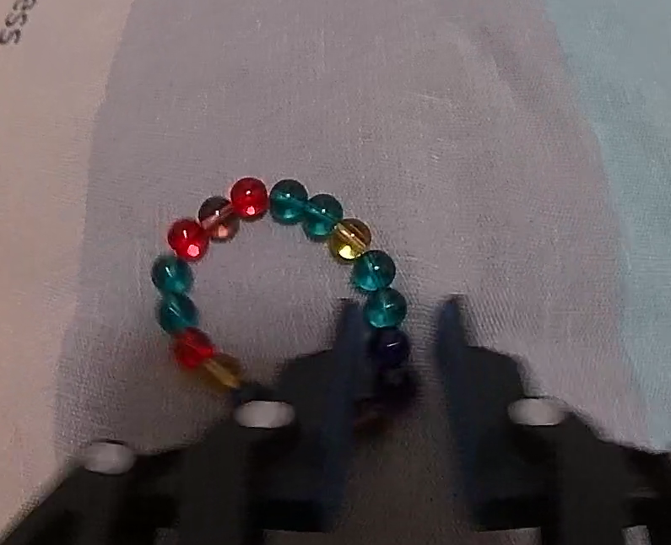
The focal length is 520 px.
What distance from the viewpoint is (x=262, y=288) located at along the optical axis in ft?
0.40

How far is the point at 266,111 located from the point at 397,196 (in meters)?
0.04

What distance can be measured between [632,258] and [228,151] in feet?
0.37

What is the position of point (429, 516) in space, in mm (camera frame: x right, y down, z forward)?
(19, 55, 106)

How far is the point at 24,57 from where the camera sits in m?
0.15

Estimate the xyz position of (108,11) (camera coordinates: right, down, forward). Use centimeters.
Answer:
(-8.4, -8.9, 15.6)

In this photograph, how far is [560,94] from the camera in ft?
0.46

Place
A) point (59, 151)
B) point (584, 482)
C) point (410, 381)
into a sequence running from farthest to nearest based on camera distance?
1. point (59, 151)
2. point (410, 381)
3. point (584, 482)

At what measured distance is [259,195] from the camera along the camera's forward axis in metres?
0.13

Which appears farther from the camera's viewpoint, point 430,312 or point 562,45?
point 562,45

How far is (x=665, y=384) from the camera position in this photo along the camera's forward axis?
11.2cm

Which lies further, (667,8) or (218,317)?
(667,8)

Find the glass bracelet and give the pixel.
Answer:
[278,284]

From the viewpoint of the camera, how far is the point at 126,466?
7.2 cm

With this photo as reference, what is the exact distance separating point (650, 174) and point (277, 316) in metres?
0.11

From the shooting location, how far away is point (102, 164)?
13.4 centimetres

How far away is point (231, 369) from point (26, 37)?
145mm

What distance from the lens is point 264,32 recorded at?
14.9 centimetres
